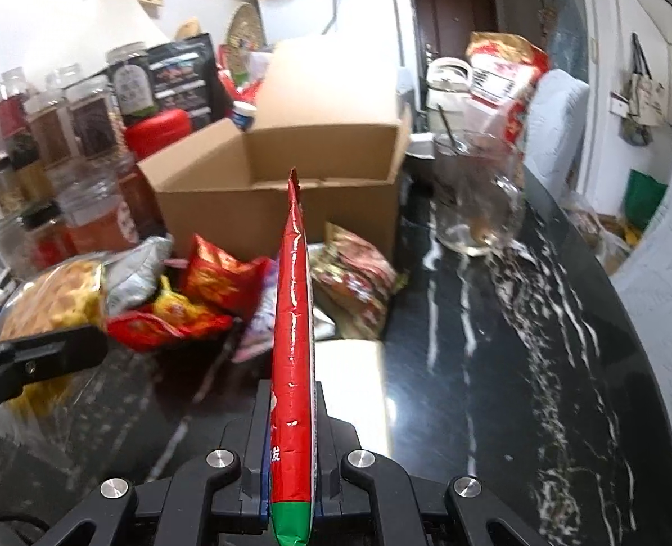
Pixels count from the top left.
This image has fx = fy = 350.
[INFO] the point at (511, 171) depth estimate: 27.5 centimeters
[INFO] farther-by the point at (445, 92) vs the point at (292, 495): 54.6 centimeters
[INFO] depth to the point at (537, 219): 39.7 centimeters
[INFO] Euclidean distance the point at (441, 48) to the point at (445, 92): 341.2 centimeters
